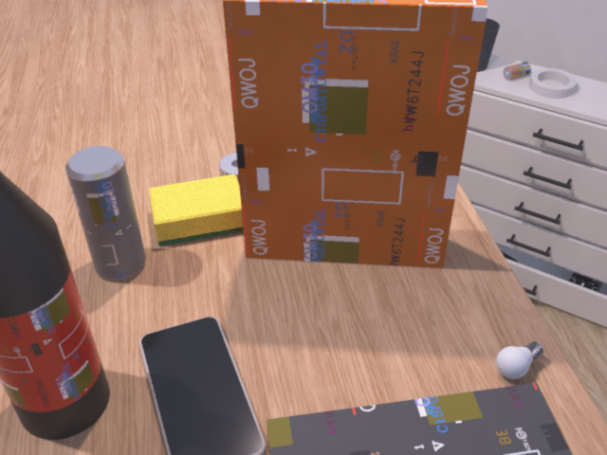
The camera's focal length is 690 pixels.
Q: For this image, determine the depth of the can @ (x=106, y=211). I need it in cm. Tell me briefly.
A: About 64.0 centimeters.
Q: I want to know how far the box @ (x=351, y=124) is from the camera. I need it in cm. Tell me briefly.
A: Approximately 60.6 centimeters.
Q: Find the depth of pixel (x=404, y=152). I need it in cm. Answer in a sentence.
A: I'd say 62.0 centimeters.
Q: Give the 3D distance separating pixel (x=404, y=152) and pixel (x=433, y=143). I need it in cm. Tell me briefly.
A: Estimated: 2.7 centimeters.
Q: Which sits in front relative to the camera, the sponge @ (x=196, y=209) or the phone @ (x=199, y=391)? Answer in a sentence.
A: The phone is closer to the camera.
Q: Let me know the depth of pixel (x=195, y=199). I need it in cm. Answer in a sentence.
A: Its depth is about 74.6 centimeters.
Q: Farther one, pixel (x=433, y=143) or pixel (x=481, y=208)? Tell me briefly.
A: Pixel (x=481, y=208), by depth.
